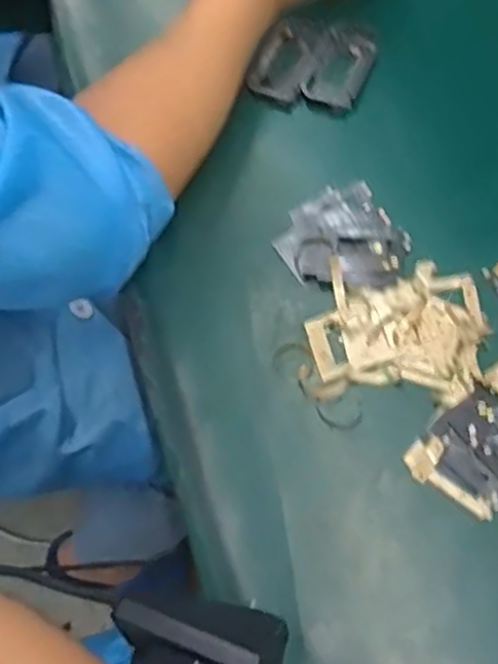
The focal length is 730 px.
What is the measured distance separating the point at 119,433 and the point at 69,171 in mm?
320

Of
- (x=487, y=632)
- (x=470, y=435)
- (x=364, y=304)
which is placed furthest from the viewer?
(x=364, y=304)

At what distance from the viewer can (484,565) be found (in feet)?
1.216

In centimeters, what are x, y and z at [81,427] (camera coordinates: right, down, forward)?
(-14.3, 8.2, 66.0)

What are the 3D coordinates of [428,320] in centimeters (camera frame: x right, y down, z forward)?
(10.8, -0.7, 42.8)

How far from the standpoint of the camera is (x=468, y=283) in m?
0.437

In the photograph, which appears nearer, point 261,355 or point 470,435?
point 470,435

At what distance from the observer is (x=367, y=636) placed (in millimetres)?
365

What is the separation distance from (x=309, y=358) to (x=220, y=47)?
0.706 ft

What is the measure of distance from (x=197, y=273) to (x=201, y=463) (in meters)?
0.122

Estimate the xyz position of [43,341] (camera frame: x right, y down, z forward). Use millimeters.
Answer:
(-171, 8, 645)

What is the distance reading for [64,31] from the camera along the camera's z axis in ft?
1.910

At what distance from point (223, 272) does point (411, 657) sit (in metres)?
0.247

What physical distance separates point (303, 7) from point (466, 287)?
25.8 centimetres

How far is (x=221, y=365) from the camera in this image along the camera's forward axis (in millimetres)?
444

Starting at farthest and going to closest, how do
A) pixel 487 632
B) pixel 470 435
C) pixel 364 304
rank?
pixel 364 304, pixel 470 435, pixel 487 632

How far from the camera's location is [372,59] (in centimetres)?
52.2

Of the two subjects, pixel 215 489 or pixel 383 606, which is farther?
pixel 215 489

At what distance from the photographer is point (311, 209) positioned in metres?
0.473

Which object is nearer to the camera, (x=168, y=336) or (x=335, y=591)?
(x=335, y=591)

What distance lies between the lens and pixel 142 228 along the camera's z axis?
447 mm

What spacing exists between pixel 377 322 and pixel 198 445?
0.415 feet

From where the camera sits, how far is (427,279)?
1.456ft
